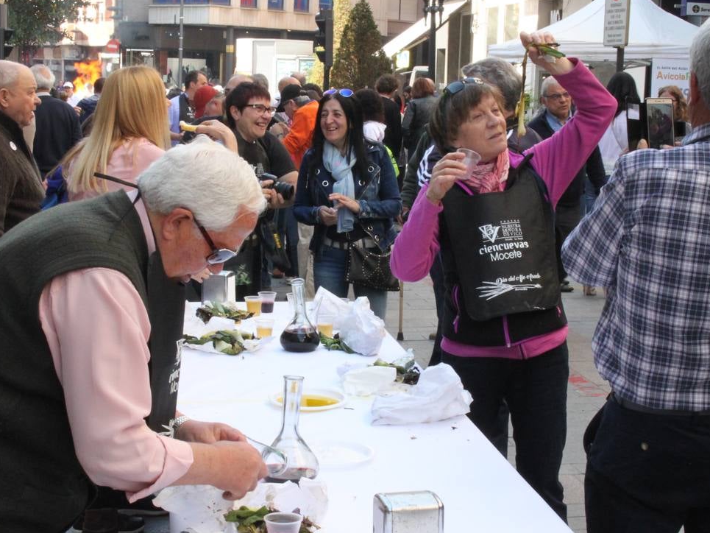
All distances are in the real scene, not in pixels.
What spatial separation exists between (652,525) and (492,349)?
3.30 feet

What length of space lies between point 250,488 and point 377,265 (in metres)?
3.94

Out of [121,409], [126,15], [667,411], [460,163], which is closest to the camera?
[121,409]

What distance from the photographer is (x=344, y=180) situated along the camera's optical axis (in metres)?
6.49

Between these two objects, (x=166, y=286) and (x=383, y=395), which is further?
(x=383, y=395)

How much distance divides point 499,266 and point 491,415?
22.5 inches

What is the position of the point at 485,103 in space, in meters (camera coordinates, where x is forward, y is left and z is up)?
(3.59, -0.45, 0.56)

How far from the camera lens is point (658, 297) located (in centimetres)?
259

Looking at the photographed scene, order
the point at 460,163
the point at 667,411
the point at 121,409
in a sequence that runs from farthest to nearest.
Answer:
the point at 460,163 → the point at 667,411 → the point at 121,409

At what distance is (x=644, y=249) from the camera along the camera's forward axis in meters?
2.62

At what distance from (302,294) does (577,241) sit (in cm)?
154

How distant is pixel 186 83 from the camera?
516 inches

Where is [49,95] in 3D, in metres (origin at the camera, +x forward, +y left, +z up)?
(10.71, 3.10, 1.74)

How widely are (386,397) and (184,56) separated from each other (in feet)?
197

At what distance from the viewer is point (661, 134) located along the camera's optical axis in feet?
19.3

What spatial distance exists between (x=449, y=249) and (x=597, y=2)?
1192 centimetres

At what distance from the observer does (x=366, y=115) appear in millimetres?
10592

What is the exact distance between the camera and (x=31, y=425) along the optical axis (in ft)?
7.08

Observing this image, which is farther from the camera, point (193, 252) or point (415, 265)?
point (415, 265)

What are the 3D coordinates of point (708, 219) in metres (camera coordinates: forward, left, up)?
(2.53, -0.85, 0.11)

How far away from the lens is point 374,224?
6.42 meters

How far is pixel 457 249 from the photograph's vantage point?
354 centimetres

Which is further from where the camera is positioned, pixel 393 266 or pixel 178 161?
pixel 393 266
